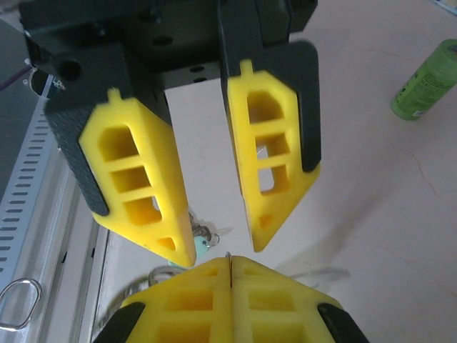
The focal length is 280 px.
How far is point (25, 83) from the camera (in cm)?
41.3
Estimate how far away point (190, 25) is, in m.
0.085
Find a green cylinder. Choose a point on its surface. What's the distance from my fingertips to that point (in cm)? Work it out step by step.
Where the fingertips would meet: pixel (231, 271), depth ≈ 9.4 cm
Green cylinder: pixel (435, 76), depth ≈ 35.8 cm
Forward = object depth − fingertip depth = 35.8 − 9.4 = 26.4 cm
Right of the fingertips ≈ 26.8 cm
Down from the fingertips ≈ -15.6 cm
Straight-line distance = √(forward² + right² + down²) = √(26.4² + 26.8² + (-15.6)²) = 40.7 cm
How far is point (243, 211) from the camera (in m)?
0.343
